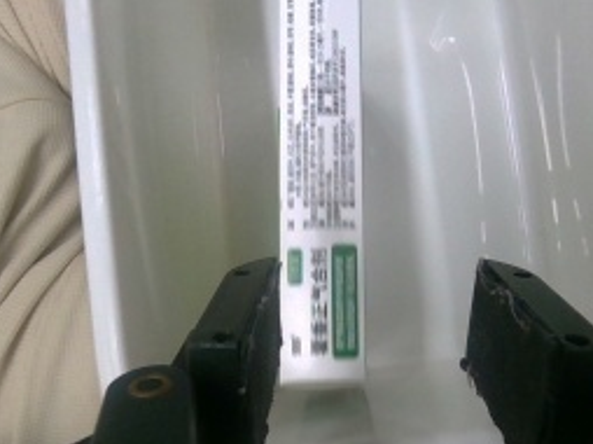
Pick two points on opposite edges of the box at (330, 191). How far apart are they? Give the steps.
Actual size ≈ 2.3 cm
Edges: (281, 191), (360, 191)
Size in pixels = 360 − 281 = 79 px
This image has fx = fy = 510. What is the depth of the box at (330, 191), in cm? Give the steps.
Depth = focal length × actual size ÷ size in pixels = 510 × 2.3 ÷ 79 = 14.8 cm
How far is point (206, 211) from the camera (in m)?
0.256
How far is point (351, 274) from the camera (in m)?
0.142
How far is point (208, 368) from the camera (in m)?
0.074
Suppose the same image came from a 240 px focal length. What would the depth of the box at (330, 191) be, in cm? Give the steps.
Depth = focal length × actual size ÷ size in pixels = 240 × 2.3 ÷ 79 = 7.0 cm
